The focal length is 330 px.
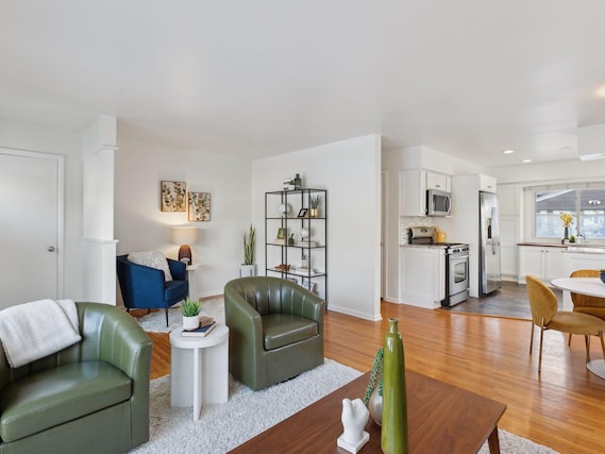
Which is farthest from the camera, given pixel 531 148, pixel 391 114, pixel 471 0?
pixel 531 148

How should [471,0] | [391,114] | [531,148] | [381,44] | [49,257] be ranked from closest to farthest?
[471,0]
[381,44]
[391,114]
[49,257]
[531,148]

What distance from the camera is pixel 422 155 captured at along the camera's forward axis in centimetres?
508

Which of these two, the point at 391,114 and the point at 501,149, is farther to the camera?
the point at 501,149

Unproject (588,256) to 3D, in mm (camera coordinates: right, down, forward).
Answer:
(3396, 354, 3905)

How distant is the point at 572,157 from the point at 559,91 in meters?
4.00

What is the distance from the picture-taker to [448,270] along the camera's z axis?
4.97 meters

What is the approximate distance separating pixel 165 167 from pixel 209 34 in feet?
11.4

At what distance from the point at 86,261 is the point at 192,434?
10.1 feet

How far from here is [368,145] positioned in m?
4.38

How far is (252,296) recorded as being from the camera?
2966mm

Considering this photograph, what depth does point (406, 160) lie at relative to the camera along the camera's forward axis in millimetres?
5239

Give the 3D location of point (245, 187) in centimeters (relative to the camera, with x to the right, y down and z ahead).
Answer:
(-105, -72, 614)

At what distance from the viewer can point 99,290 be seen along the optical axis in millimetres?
3602

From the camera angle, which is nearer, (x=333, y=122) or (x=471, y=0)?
(x=471, y=0)

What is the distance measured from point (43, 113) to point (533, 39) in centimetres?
450

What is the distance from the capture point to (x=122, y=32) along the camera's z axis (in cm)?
202

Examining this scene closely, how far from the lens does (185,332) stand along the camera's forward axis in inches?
89.0

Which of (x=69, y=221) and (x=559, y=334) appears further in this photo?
(x=69, y=221)

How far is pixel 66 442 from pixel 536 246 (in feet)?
24.4

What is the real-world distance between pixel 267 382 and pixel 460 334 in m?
2.41

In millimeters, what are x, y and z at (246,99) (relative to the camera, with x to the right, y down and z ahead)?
(-525, -1193, 3118)

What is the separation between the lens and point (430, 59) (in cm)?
232
